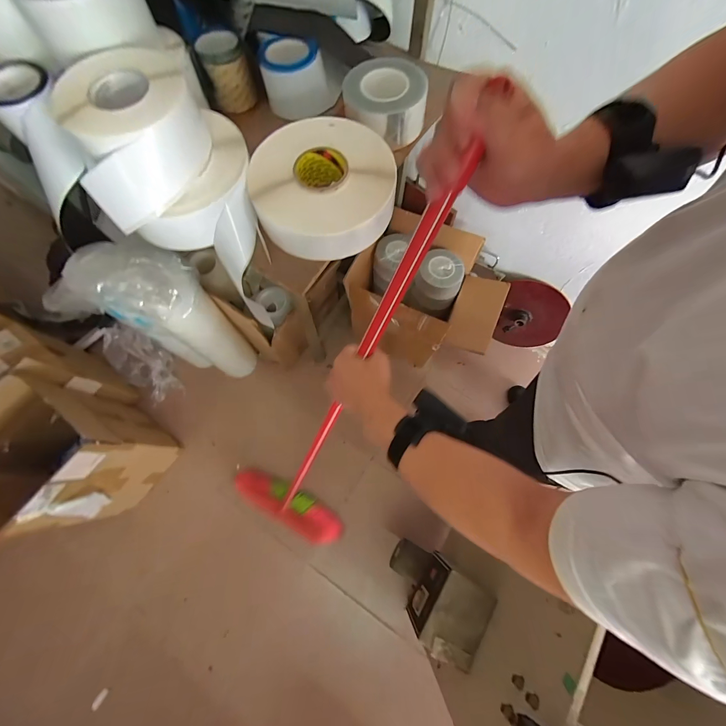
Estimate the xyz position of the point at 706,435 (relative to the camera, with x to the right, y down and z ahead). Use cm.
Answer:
(18.4, 3.9, 17.1)

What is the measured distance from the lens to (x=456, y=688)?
60.4cm

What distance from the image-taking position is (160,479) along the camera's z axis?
111.4 cm

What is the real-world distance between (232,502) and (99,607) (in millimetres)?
512

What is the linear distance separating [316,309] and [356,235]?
0.69 m

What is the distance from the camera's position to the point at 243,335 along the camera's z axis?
103.5cm

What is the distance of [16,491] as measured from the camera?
0.78 m

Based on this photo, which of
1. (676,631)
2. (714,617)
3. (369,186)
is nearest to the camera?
(714,617)

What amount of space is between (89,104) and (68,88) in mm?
64

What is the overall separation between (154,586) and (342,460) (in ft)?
2.32

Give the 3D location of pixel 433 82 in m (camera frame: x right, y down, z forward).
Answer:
(0.135, -0.535, 0.611)

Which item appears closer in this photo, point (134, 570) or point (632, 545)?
point (632, 545)

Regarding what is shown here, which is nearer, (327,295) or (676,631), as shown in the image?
(676,631)

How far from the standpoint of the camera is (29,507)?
681mm

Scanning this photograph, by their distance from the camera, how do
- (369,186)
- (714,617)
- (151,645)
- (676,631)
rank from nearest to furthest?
(714,617) < (676,631) < (369,186) < (151,645)

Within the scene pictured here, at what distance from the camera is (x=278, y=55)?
561 millimetres

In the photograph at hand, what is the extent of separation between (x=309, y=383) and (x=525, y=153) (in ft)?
3.55

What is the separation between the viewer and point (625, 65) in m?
0.57

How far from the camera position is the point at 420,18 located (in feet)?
2.02

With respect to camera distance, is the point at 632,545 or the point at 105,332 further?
the point at 105,332

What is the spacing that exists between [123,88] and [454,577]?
99.0 centimetres

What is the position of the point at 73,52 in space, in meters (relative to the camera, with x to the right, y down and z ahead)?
(-0.426, -0.458, 0.472)

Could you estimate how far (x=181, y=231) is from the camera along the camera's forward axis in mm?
504
